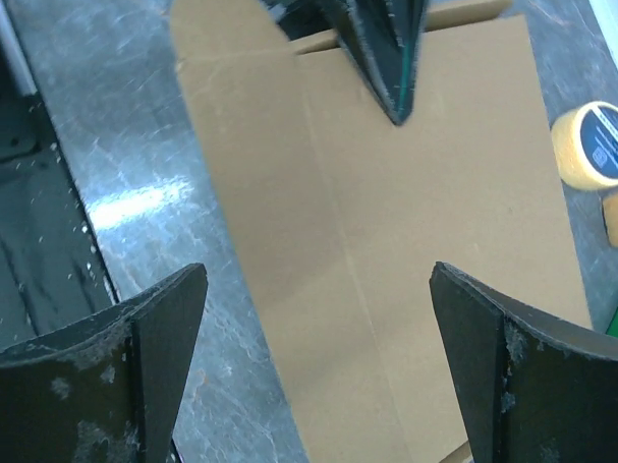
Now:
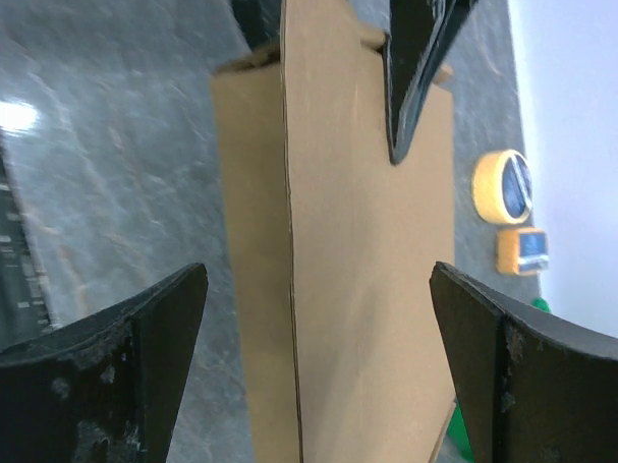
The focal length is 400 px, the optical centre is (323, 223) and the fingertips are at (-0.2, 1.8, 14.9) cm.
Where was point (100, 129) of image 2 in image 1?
[147, 176]
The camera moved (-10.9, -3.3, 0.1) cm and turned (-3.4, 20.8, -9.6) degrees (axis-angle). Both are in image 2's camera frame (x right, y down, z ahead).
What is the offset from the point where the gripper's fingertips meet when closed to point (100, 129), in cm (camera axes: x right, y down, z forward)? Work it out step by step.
Match in image 1: (147, 176)
Lens distortion: small
With the camera's turn undone = (147, 176) rotated by (3.4, -20.8, 9.6) degrees = (-57, 83)
Parallax in x = -57 - 100 = -157 px
Pixels from centre = -57 - 323 = -380 px
Depth = (focal length × move right - pixels from centre × move ahead) / parallax = (400 × (-10.9) - (-380) × 0.1) / (-157) = (-4360 - (-38)) / (-157) = -4322 / (-157) = 27.5 cm
Right of the camera ≈ -15.5 cm
Down from the camera ≈ -6.5 cm
Offset = (right, down, depth) - fingertips = (-15.5, -6.5, 27.5) - (-0.2, 1.8, 14.9) = (-15.3, -8.3, 12.6) cm
Between the fingers? no
